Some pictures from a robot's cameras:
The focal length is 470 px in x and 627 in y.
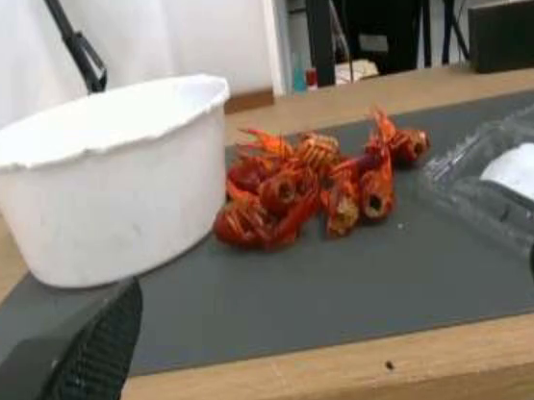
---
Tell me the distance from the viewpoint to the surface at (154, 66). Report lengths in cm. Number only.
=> 87.7
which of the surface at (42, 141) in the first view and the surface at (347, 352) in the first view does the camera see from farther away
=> surface at (42, 141) in the first view
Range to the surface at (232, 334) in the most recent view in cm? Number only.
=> 30.0
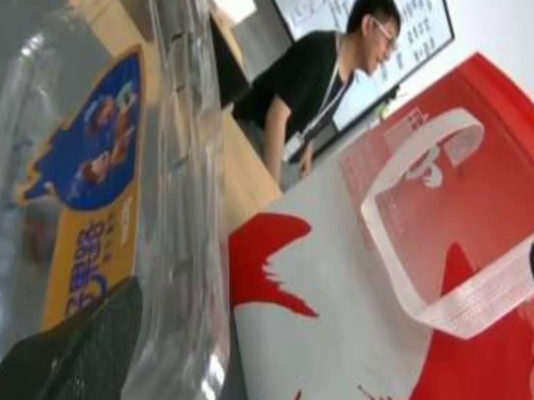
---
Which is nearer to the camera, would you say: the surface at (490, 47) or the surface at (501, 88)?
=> surface at (501, 88)
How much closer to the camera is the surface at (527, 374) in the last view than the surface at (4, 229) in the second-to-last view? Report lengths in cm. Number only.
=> 26.8
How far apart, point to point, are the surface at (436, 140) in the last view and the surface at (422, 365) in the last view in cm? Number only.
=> 13.3
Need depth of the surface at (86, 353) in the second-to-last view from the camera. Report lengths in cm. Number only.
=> 9.0
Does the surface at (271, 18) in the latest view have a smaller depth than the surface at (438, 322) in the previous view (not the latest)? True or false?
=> False.
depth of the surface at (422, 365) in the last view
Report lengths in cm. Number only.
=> 30.6
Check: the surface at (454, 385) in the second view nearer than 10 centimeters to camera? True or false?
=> False.
